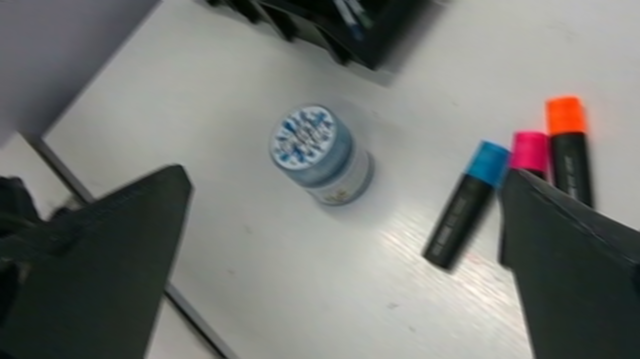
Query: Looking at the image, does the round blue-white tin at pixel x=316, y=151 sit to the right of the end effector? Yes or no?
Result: no
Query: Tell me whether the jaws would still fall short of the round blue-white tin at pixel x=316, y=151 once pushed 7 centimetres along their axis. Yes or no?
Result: yes
